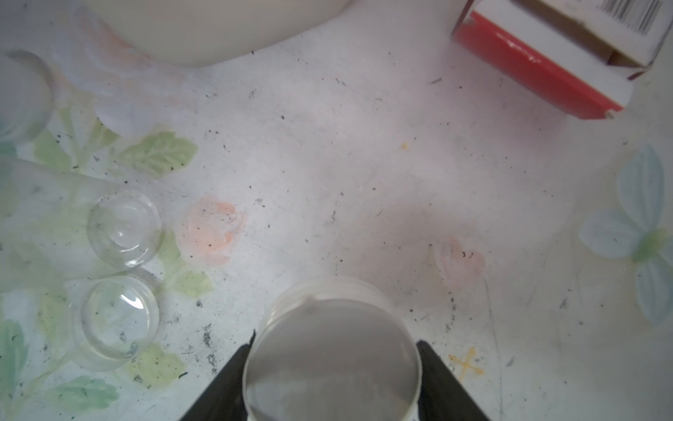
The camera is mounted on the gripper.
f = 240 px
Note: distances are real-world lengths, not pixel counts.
Operator: What's the spatial distance between the point at (473, 59) and the point at (469, 287)? Reply in plain English.
Robot: About 15.3 cm apart.
Operator: What's the spatial distance between the point at (452, 97) and the point at (518, 173)? Reply in plain English.
Robot: About 6.9 cm apart.
Operator: What's the spatial distance between the point at (169, 94) and the point at (183, 123)? Reply in plain English.
Robot: About 2.2 cm apart.
Operator: Find out if the point at (452, 97) is farther than 8.1 cm from the camera
Robot: yes
